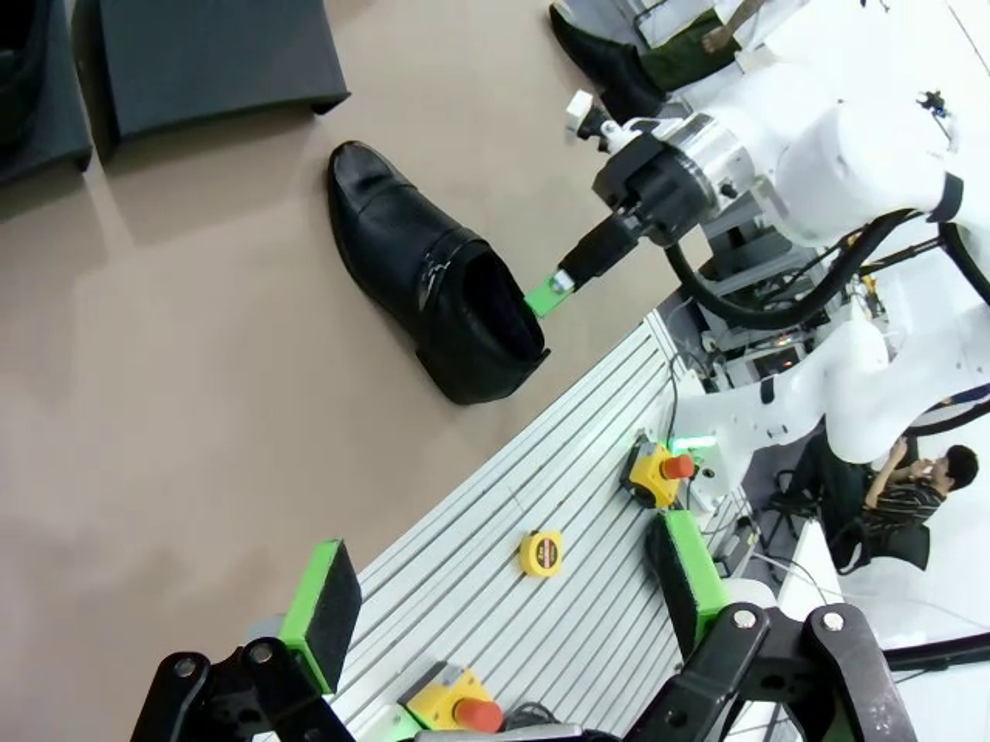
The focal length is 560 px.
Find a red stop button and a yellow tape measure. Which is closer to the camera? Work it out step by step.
Red stop button: pixel (676, 466), depth ≈ 81.8 cm
Yellow tape measure: pixel (540, 551), depth ≈ 70.3 cm
Comparison: 70.3 < 81.8
Answer: yellow tape measure
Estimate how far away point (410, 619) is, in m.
0.580
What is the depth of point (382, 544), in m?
0.437
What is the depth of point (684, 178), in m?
0.429
